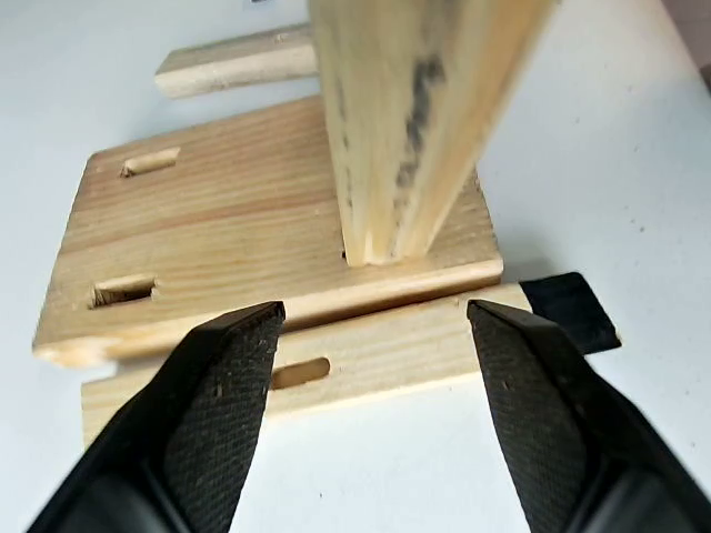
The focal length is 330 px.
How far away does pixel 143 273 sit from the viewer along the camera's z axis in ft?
0.545

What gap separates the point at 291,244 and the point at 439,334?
79 millimetres

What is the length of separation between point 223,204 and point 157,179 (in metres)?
0.051

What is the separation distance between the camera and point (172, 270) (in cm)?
16.4

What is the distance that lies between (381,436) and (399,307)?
0.058 m

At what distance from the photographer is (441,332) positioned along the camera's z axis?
142mm

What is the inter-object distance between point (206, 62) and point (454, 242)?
0.240m

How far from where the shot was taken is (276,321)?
0.314 ft

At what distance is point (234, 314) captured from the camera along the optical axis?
0.283ft

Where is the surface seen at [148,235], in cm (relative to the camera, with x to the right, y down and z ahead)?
(-11.2, -2.7, 17.5)

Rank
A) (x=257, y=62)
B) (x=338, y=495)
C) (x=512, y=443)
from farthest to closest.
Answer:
(x=257, y=62)
(x=338, y=495)
(x=512, y=443)

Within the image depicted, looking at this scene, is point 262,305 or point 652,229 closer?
point 262,305

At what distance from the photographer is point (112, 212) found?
0.613 ft

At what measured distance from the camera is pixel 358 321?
0.488ft

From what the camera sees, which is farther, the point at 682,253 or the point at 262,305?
the point at 682,253

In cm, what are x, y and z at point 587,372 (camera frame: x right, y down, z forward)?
(4.0, 1.5, 6.0)

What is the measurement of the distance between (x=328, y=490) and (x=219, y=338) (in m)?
0.107

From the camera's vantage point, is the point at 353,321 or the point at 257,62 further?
the point at 257,62

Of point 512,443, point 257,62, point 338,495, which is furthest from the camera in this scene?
point 257,62

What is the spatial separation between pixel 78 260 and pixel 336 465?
16.8 centimetres

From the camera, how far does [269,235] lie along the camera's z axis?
0.162 meters

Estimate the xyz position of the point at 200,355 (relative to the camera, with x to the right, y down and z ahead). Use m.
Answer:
(-0.031, 0.013, 0.064)

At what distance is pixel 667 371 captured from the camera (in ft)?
0.459
